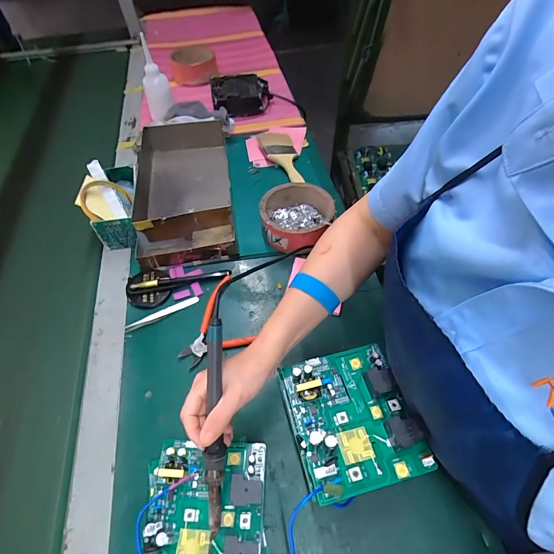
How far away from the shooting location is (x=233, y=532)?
0.324 m

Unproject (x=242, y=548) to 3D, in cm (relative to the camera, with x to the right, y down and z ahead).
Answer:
(-3.1, 24.7, 29.9)

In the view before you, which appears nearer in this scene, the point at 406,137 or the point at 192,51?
the point at 192,51

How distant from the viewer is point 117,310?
1.680ft

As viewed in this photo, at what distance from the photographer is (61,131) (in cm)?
111.8

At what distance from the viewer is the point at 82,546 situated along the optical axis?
33.9 centimetres

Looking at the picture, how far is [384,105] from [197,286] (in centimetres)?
95.5

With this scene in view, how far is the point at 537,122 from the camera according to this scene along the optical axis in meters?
0.157

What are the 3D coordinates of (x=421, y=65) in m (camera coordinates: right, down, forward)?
(0.450, -0.658, 1.049)

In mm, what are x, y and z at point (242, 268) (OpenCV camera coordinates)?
(-57, -13, 547)

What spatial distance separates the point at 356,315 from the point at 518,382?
307 mm

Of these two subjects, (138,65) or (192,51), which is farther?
(192,51)

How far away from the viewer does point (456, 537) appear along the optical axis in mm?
339

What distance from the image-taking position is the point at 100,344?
47.1cm

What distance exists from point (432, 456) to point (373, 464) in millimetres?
53

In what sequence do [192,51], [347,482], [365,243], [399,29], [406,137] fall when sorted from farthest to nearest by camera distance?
1. [406,137]
2. [192,51]
3. [399,29]
4. [365,243]
5. [347,482]

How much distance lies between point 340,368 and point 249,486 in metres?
0.151

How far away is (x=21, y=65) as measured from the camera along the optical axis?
100.5 cm

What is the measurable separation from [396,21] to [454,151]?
0.836 m

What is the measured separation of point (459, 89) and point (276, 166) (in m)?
0.493

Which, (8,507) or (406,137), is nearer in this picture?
(8,507)

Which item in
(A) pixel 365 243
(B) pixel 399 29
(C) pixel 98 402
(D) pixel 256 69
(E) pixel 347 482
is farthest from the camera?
(D) pixel 256 69

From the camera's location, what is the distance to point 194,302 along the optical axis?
51.1cm
